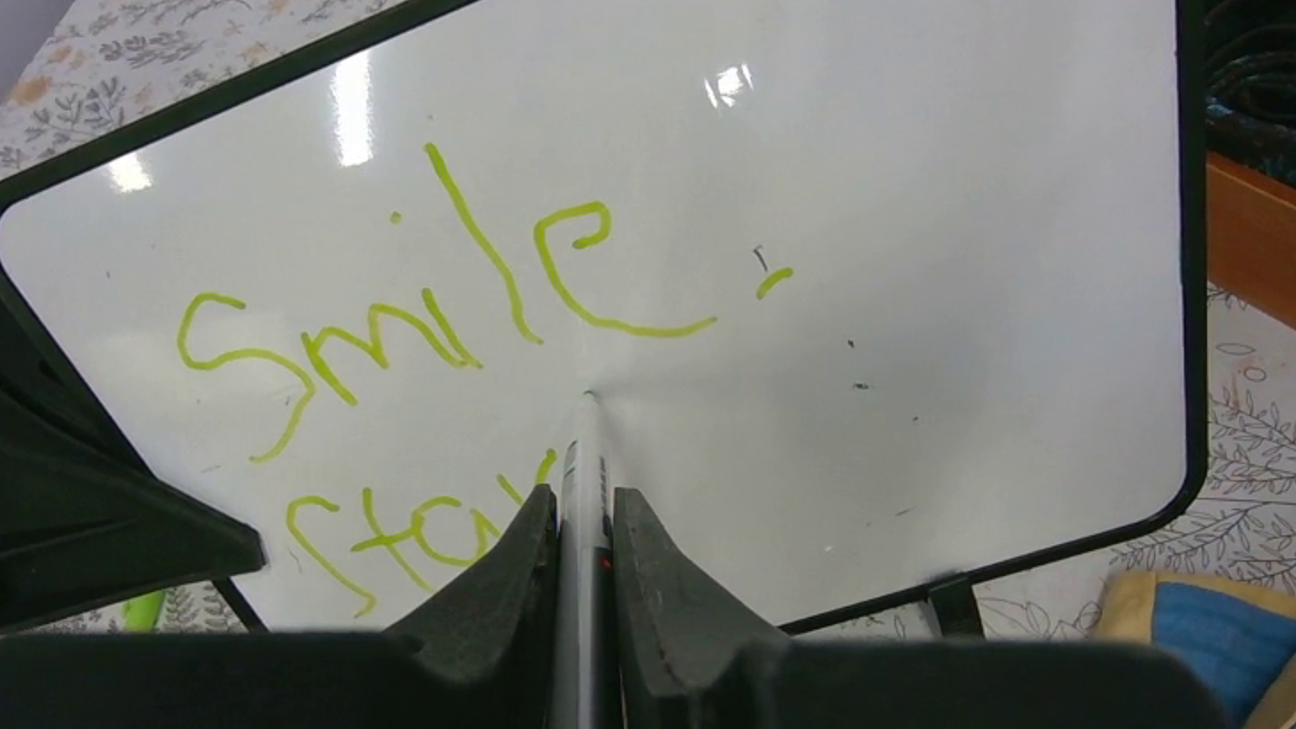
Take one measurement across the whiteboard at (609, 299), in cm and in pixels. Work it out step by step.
Physical size: about 32.2 cm
Edge pixels: (30, 307), (1183, 293)
Size in pixels = sqrt((1183 - 30)^2 + (307 - 293)^2) = 1153 px
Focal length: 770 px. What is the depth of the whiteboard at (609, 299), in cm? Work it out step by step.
Distance = focal length * physical size / size in pixels = 770 * 32.2 / 1153 = 21.5 cm
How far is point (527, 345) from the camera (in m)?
0.22
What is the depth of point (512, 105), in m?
0.18
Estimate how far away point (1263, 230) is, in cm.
26.2
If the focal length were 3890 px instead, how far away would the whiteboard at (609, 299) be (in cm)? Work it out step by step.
Distance = focal length * physical size / size in pixels = 3890 * 32.2 / 1153 = 108.6 cm
